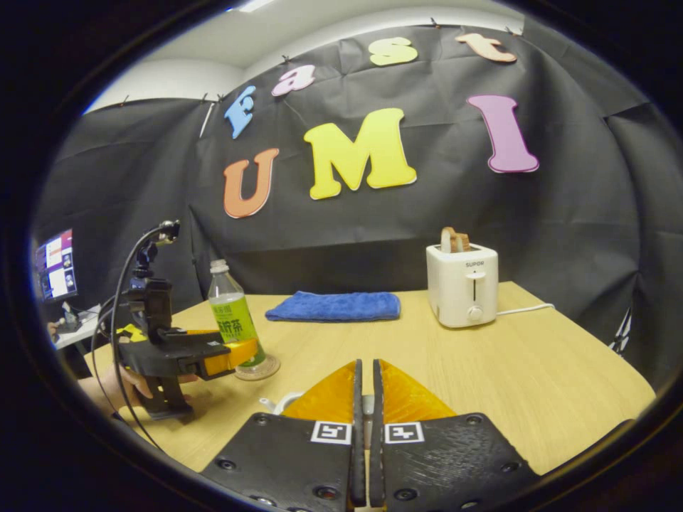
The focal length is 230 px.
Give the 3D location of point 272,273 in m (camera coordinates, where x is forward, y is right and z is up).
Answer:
(0.834, -0.266, -0.073)

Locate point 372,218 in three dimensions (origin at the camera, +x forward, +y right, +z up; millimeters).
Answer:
(661, 90, 127)

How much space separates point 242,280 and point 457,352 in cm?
86.3

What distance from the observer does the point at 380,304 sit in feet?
1.78

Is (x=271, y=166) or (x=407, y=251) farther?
(x=271, y=166)

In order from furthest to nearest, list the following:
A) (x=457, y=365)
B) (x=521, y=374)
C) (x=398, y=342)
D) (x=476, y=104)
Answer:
(x=476, y=104) → (x=398, y=342) → (x=457, y=365) → (x=521, y=374)

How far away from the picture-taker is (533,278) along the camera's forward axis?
0.48 m

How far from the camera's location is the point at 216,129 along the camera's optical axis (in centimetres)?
94.5

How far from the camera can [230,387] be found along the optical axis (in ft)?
0.90

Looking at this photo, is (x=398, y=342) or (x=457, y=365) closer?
(x=457, y=365)

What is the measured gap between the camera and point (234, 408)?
0.726ft

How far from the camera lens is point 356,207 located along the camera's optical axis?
67.9 cm

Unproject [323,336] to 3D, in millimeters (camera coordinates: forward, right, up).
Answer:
(456, -42, -192)

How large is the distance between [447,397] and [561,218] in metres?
0.61

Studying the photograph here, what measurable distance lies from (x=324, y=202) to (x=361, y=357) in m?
0.55

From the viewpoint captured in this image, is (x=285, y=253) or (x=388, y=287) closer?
(x=388, y=287)

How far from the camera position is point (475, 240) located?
21.52 inches

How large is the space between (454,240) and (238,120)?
1179 mm

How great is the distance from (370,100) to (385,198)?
1.396 ft

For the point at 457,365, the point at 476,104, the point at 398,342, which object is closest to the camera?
the point at 457,365

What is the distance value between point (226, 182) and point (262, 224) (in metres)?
0.35

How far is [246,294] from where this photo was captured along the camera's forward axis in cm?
91.4

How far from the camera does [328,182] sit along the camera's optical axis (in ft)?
2.33
